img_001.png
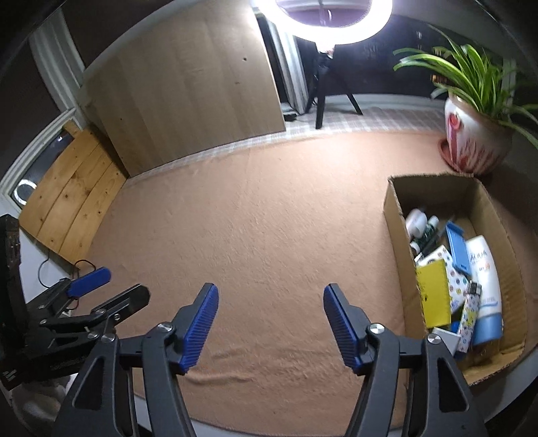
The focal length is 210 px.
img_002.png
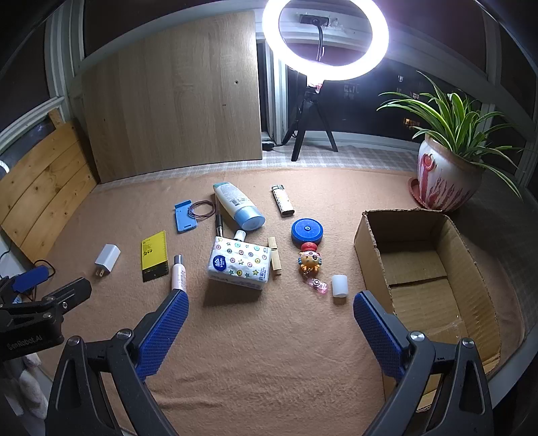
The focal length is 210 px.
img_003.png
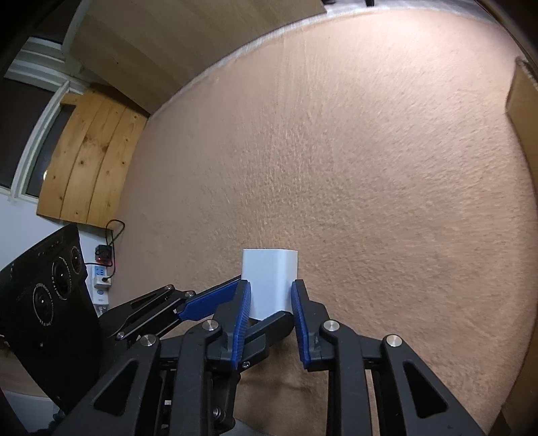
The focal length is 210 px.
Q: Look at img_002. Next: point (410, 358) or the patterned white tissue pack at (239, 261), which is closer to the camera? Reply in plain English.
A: Looking at point (410, 358) and the patterned white tissue pack at (239, 261), what sits nearer the lens is point (410, 358).
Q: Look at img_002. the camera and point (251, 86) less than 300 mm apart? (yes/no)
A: no
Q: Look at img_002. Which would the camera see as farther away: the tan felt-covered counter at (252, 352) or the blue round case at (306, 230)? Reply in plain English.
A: Between the blue round case at (306, 230) and the tan felt-covered counter at (252, 352), the one that lies farther from the camera is the blue round case.
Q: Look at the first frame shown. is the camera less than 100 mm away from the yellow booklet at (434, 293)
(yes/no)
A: no
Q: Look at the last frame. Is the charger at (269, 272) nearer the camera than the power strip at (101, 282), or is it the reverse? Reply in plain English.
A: Between the charger at (269, 272) and the power strip at (101, 282), the lens is nearest to the charger.
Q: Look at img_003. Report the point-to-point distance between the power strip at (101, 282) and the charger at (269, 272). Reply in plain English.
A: The actual distance between the power strip at (101, 282) and the charger at (269, 272) is close to 504 mm.
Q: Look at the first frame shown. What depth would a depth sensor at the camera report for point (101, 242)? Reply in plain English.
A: Along the camera's viewing axis, point (101, 242) is 436 mm out.
